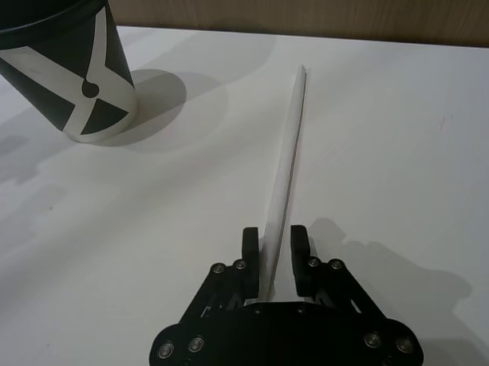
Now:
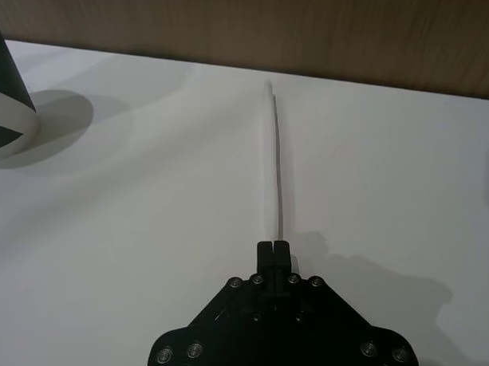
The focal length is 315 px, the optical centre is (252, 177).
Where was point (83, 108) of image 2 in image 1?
[175, 86]
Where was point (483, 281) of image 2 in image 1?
out of view
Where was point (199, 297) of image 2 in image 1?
hidden
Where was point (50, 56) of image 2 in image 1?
[136, 36]
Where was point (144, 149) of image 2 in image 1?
[241, 125]
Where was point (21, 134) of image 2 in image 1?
[127, 112]
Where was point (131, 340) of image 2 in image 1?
hidden
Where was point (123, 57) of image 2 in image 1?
[205, 33]
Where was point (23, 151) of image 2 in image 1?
[127, 130]
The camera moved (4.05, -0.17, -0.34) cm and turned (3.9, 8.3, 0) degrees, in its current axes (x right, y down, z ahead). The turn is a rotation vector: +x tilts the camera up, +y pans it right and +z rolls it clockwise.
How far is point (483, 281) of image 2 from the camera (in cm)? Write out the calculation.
In image 1: out of view, so can't triangulate
Depth ≈ 18.2 cm
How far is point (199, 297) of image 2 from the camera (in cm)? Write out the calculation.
In image 1: hidden, so can't triangulate
Depth ≈ 17.1 cm
